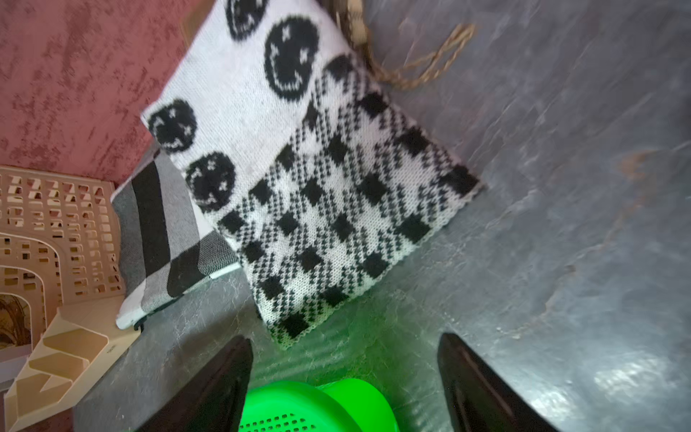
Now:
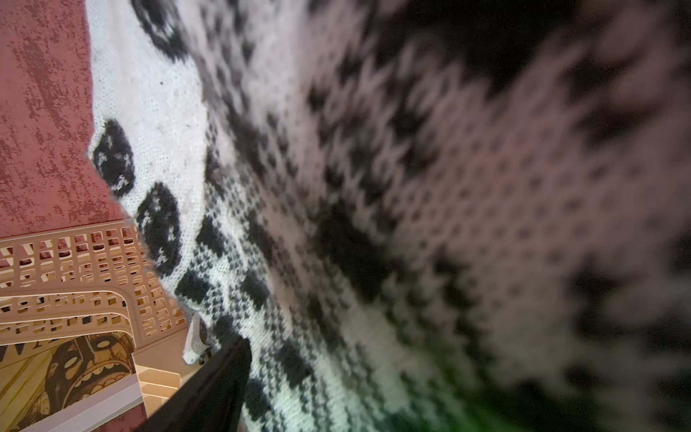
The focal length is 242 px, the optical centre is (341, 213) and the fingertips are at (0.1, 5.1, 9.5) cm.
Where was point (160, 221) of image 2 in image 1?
[214, 177]
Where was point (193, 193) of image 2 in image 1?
[256, 165]
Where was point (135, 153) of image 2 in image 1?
[201, 128]
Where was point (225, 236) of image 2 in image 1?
[274, 192]
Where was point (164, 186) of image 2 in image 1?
[224, 155]
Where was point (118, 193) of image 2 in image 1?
[172, 149]
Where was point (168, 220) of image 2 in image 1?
[224, 177]
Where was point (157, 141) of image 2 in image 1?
[231, 127]
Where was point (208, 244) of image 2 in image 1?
[257, 195]
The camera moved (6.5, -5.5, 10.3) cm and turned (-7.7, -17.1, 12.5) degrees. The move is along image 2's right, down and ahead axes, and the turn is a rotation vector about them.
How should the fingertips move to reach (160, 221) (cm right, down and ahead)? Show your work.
In image 1: (214, 177)
Lens distortion: small
With the camera's turn undone = (214, 177) rotated by (7.7, 17.1, -12.5) degrees = (286, 167)
Parallax in x = 286 − 160 = 126 px
Pixels from centre = 286 − 341 = -55 px
Depth = (focal length × move right − pixels from centre × move ahead) / parallax = (242 × 6.5 − (-55) × 10.3) / 126 = (1573 − (-566.5)) / 126 = 2139.5 / 126 = 17.0 cm
Right of the camera = (x − centre x) × depth / focal length = (160 − 341) × 17.0 / 242 = -12.7 cm
Down from the camera = (y − centre y) × depth / focal length = (221 − 213) × 17.0 / 242 = 0.6 cm
From the fingertips = (right, down, depth) − fingertips = (-12.7, 0.6, 17.0) − (0.1, 5.1, 9.5) = (-12.8, -4.5, 7.5) cm
Would the fingertips close on that exact spot? no
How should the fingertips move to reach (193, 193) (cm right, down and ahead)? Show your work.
In image 1: (256, 165)
Lens distortion: small
With the camera's turn undone = (256, 165) rotated by (7.7, 17.1, -12.5) degrees = (318, 146)
Parallax in x = 318 − 193 = 125 px
Pixels from centre = 318 − 341 = -23 px
Depth = (focal length × move right − pixels from centre × move ahead) / parallax = (242 × 6.5 − (-23) × 10.3) / 125 = (1573 − (-236.9)) / 125 = 1809.9 / 125 = 14.5 cm
Right of the camera = (x − centre x) × depth / focal length = (193 − 341) × 14.5 / 242 = -8.9 cm
Down from the camera = (y − centre y) × depth / focal length = (193 − 213) × 14.5 / 242 = -1.2 cm
From the fingertips = (right, down, depth) − fingertips = (-8.9, -1.2, 14.5) − (0.1, 5.1, 9.5) = (-9.0, -6.3, 5.0) cm
Would the fingertips close on that exact spot? no
